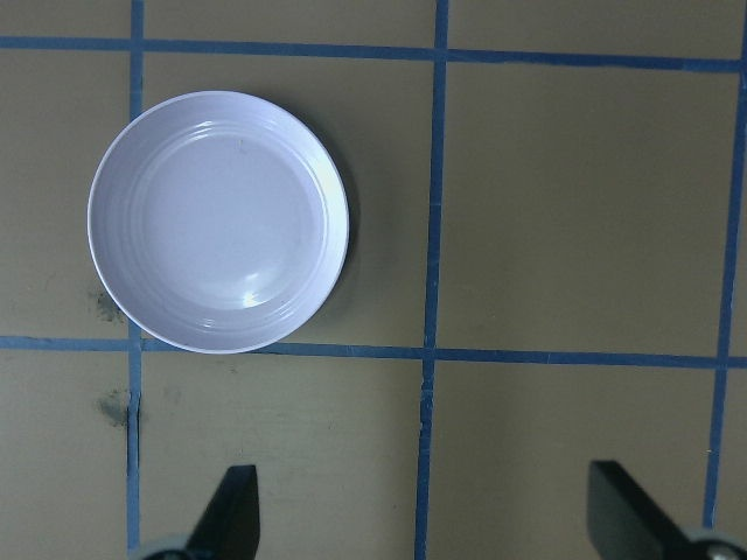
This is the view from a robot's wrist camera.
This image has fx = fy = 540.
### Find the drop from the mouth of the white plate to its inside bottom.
2.4 cm.

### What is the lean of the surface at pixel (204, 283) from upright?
88 deg.

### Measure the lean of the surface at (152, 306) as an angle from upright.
47 deg.

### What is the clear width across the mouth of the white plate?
18.8 cm.

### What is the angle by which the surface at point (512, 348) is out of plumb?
90 deg.

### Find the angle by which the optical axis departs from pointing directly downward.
4 deg.

